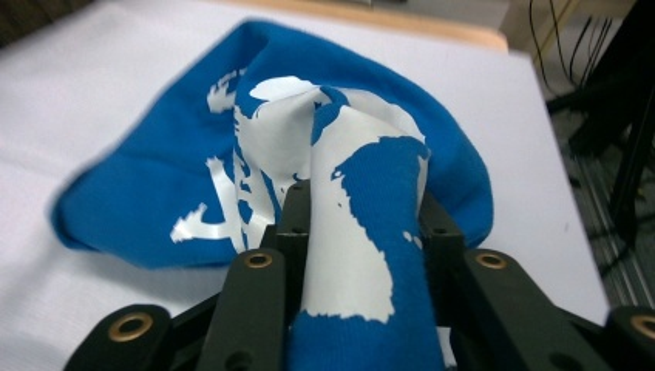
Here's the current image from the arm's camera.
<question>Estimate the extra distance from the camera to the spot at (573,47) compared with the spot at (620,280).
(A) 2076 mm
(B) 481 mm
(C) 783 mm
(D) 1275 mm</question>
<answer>(B)</answer>
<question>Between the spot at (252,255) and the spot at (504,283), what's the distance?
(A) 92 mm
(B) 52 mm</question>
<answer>(B)</answer>
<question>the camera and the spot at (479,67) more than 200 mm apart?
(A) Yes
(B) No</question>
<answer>(A)</answer>
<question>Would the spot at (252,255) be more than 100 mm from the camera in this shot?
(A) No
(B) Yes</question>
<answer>(A)</answer>
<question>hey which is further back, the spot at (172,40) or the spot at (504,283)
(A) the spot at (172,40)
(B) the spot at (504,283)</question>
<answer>(A)</answer>
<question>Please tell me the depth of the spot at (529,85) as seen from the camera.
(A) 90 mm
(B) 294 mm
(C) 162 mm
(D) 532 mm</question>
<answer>(B)</answer>
